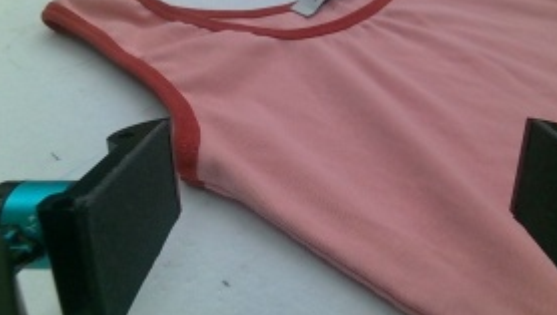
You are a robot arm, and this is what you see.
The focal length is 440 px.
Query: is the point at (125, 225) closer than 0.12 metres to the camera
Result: Yep
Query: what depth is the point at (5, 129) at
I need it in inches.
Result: It's 7.3 inches away.
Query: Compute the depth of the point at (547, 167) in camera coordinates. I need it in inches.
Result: Somewhere near 3.5 inches.
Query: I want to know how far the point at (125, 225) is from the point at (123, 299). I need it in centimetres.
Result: Around 1.2 centimetres, point to point.
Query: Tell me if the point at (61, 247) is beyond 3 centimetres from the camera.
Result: Yep
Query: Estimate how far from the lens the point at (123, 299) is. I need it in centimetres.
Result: Its depth is about 7.7 centimetres.
